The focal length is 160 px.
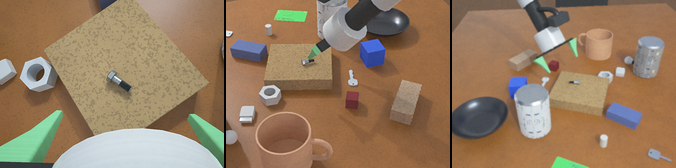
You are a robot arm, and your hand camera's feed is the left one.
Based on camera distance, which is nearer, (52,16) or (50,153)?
(50,153)

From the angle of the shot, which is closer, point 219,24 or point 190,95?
point 190,95

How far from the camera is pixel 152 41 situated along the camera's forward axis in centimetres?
17.8

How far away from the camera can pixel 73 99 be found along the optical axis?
17.4 centimetres

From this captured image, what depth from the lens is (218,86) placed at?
186 mm

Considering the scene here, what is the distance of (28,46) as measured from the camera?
233mm

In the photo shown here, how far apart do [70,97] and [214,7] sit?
0.751 ft

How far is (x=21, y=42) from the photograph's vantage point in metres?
0.236

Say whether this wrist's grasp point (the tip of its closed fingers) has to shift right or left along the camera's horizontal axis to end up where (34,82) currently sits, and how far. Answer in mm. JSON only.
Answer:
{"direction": "left", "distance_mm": 107}

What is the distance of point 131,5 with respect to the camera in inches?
7.54

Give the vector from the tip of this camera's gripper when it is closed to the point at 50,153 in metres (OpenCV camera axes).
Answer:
(-0.087, 0.064, 0.080)

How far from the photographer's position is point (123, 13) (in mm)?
191

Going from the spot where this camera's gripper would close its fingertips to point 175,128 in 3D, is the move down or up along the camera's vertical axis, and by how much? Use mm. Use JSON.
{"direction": "down", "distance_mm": 29}

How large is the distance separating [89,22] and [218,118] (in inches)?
7.55

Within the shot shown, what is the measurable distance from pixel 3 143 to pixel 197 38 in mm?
290

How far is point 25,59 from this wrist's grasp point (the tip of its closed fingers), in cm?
18.9

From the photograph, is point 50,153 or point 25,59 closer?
point 50,153

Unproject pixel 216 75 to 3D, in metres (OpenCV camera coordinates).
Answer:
(0.128, -0.010, 0.189)

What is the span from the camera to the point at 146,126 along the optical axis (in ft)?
0.519

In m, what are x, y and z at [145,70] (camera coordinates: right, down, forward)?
(0.037, -0.015, 0.171)

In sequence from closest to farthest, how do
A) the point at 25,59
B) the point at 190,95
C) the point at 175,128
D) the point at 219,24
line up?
the point at 190,95, the point at 175,128, the point at 219,24, the point at 25,59

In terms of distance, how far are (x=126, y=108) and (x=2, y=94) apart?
179 millimetres

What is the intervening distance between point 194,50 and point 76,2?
186mm

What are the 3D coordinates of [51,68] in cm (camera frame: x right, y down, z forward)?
(-7.7, -2.0, 19.7)

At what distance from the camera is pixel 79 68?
18.1 cm

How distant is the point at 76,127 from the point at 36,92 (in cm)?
7.5

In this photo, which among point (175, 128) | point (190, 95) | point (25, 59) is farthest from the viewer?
point (25, 59)
